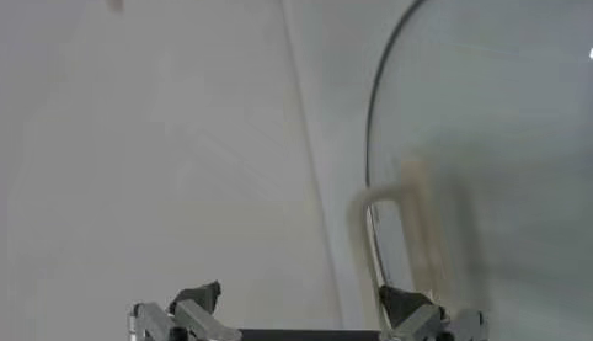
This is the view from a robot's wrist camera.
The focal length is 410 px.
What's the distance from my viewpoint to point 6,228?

~53.6 cm.

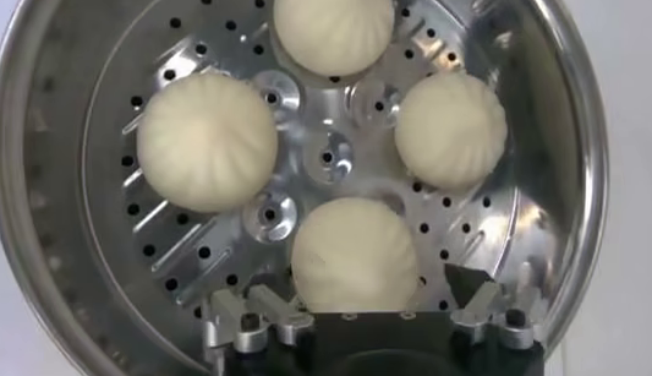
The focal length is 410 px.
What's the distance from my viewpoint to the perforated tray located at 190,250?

~23.6 cm.

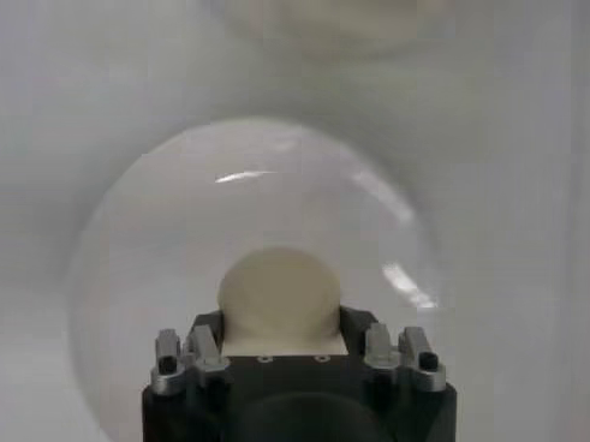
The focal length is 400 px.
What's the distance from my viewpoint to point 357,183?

~35.9 cm.

